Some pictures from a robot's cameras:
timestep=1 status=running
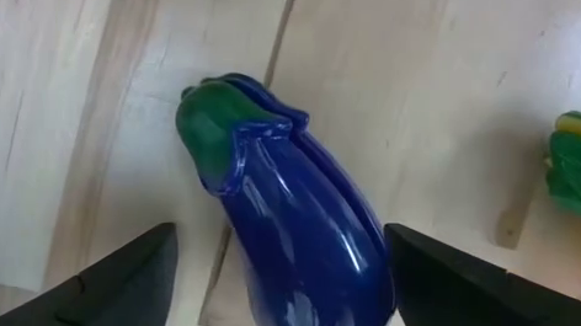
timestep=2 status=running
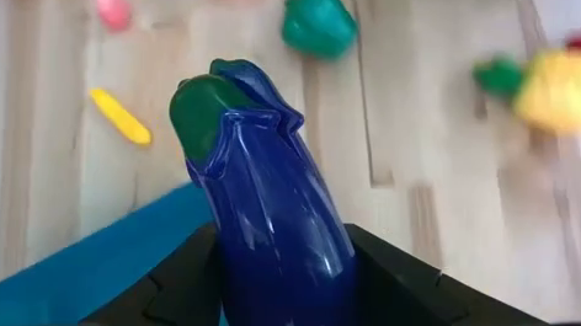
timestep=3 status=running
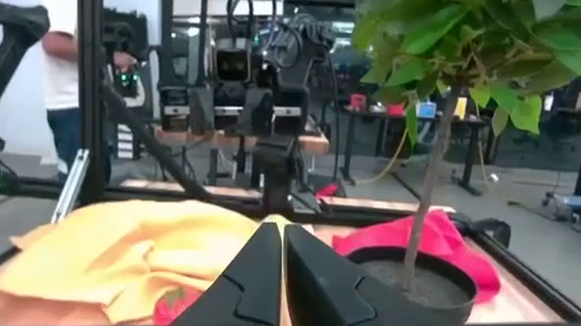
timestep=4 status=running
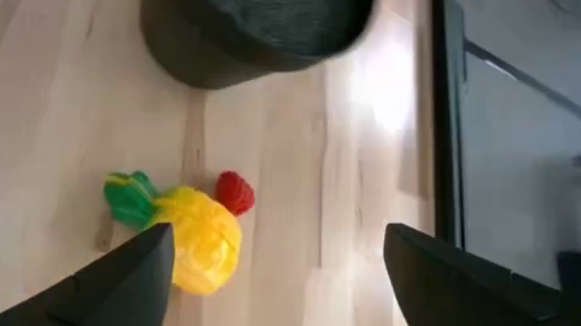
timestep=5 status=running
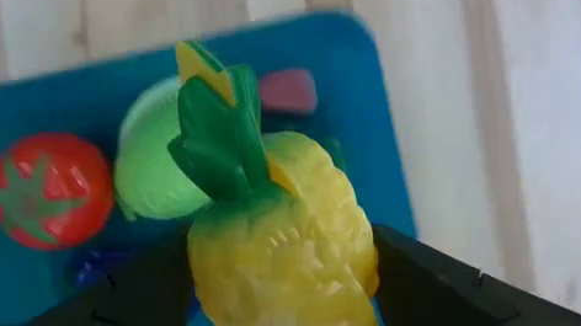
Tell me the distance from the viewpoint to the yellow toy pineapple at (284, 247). approximately 8.1 cm
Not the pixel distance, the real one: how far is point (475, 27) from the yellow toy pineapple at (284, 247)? approximately 20.1 cm
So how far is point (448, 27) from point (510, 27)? approximately 3.4 cm
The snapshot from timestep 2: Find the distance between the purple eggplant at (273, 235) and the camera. approximately 8.5 cm
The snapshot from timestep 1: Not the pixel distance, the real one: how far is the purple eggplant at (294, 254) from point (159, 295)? approximately 3.1 cm
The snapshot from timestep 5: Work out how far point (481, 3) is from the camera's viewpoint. approximately 22.9 cm
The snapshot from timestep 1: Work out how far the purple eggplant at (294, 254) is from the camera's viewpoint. approximately 8.7 cm
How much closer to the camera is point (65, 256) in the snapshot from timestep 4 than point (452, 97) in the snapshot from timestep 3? 13.5 cm
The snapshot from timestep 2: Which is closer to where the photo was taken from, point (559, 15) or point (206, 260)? point (206, 260)
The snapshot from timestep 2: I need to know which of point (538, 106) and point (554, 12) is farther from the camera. point (554, 12)
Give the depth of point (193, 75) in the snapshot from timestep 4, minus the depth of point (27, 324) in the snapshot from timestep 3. -15.5 cm
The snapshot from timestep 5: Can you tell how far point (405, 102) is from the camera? approximately 22.8 cm
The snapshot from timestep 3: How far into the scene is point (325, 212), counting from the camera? approximately 79.7 cm
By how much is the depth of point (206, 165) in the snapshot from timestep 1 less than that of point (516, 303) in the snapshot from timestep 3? 46.6 cm
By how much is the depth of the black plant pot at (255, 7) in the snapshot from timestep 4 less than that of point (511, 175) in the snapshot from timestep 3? 508.6 cm
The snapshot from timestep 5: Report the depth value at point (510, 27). approximately 23.1 cm
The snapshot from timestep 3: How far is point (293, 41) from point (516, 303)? approximately 45.2 cm
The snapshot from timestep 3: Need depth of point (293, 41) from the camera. approximately 49.4 cm
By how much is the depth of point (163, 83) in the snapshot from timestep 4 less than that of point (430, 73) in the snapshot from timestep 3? 5.9 cm
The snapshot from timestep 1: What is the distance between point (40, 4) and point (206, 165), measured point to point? approximately 6.0 cm
